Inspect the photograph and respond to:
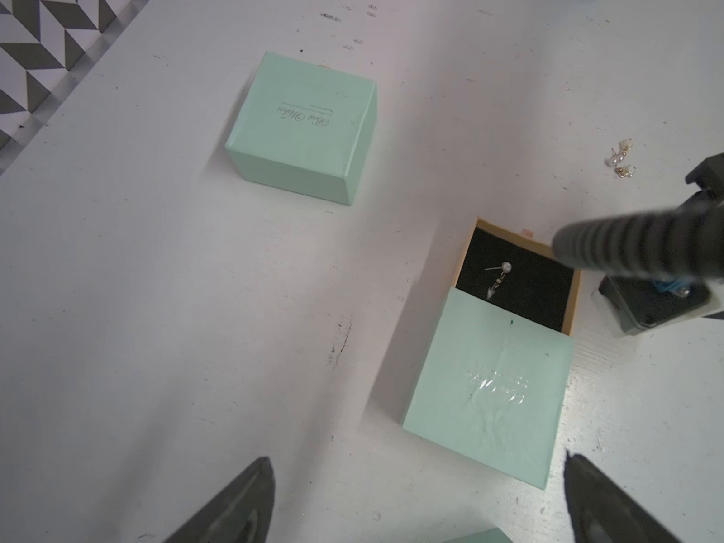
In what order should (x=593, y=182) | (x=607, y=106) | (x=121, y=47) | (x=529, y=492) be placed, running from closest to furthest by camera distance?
(x=529, y=492) → (x=593, y=182) → (x=607, y=106) → (x=121, y=47)

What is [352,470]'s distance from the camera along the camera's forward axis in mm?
198

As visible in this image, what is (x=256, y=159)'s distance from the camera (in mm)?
233

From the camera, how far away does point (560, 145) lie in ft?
0.902

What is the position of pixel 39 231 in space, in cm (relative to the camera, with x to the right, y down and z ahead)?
(-24.0, -2.7, 25.9)

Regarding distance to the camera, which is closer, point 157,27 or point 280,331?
point 280,331

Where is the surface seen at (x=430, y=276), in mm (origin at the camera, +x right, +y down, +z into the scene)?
(56, 4, 238)

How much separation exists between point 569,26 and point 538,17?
0.036 meters

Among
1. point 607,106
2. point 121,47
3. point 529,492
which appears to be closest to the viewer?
point 529,492

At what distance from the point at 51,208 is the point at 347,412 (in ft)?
0.890

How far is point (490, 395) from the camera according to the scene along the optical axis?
177 mm

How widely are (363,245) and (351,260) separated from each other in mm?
16

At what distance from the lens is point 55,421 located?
21.5 centimetres

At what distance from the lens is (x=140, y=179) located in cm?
27.2

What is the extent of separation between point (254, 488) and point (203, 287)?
0.183 metres

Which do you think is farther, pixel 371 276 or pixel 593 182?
pixel 593 182

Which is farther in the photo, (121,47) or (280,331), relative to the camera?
(121,47)

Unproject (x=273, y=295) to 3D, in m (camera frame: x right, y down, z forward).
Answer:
(-0.064, 0.018, 0.236)

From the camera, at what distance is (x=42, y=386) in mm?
222

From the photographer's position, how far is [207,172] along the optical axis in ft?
0.893

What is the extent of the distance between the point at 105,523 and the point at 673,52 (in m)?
0.640

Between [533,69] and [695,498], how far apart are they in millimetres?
375

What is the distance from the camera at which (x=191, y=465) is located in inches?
7.99
